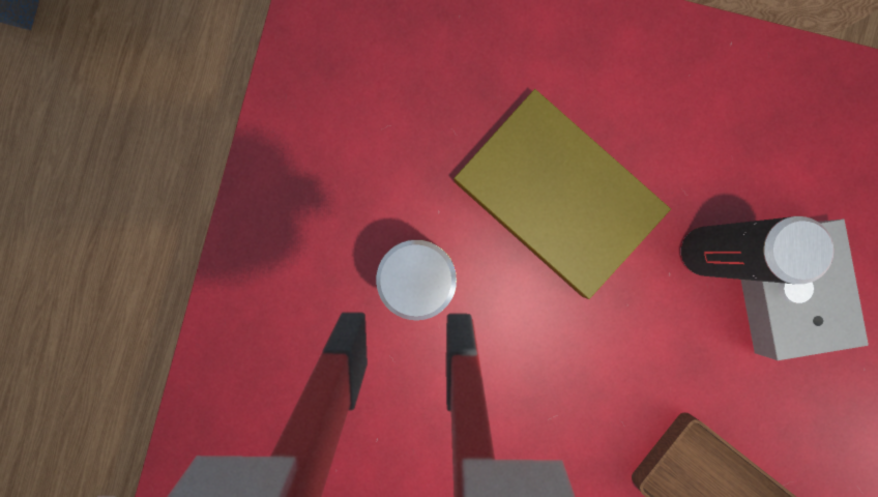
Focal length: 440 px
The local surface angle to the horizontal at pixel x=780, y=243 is 1°.
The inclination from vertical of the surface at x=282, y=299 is 90°.
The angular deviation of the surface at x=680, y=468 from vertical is 90°.
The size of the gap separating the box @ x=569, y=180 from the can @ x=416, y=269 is 62 millimeters.
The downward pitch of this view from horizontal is 88°.
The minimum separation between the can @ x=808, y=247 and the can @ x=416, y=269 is 241 millimeters.
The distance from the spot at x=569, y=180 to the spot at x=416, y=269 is 198 millimeters.
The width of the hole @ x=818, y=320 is 10 millimeters.
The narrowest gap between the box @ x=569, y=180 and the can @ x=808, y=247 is 37 millimeters.
